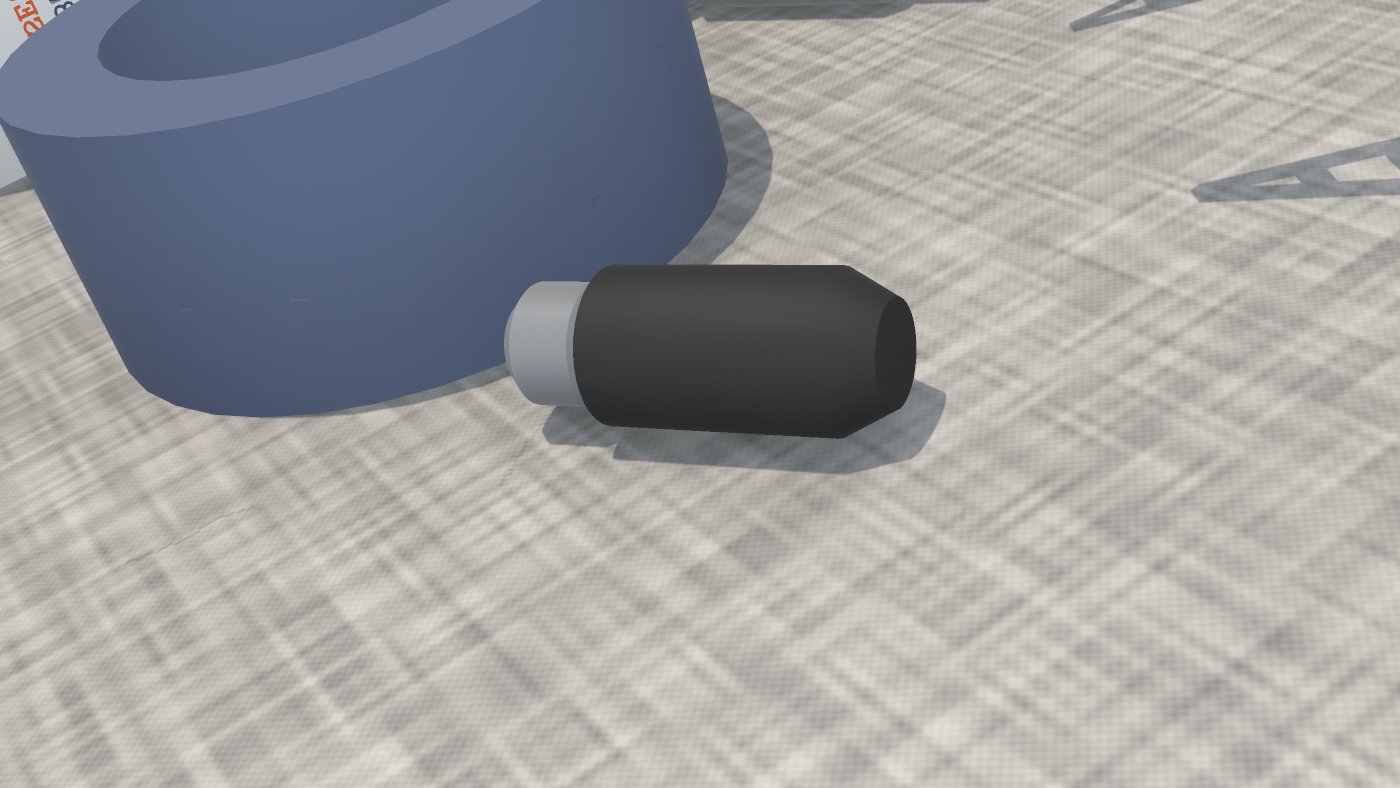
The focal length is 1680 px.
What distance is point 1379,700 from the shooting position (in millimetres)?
157

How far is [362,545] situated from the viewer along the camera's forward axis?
0.721ft

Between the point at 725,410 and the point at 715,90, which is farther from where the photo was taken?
the point at 715,90

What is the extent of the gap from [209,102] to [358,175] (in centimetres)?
2.4

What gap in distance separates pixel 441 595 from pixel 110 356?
10.9 centimetres

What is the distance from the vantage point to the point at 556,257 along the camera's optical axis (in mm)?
248

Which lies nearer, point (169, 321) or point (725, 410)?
point (725, 410)

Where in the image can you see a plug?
(717, 348)

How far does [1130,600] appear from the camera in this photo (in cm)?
17.6

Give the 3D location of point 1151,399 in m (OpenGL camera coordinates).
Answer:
(0.055, -0.001, -0.204)

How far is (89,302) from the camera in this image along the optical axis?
0.31 metres

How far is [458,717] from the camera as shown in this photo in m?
0.19

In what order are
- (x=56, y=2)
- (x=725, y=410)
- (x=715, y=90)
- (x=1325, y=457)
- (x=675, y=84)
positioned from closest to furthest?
1. (x=1325, y=457)
2. (x=725, y=410)
3. (x=675, y=84)
4. (x=715, y=90)
5. (x=56, y=2)

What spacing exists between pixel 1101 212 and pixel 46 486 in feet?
0.53

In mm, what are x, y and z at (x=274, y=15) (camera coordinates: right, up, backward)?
(-78, 69, -307)

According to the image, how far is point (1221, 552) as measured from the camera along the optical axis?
179 mm

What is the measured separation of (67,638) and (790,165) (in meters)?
0.14

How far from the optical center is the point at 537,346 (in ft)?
0.72
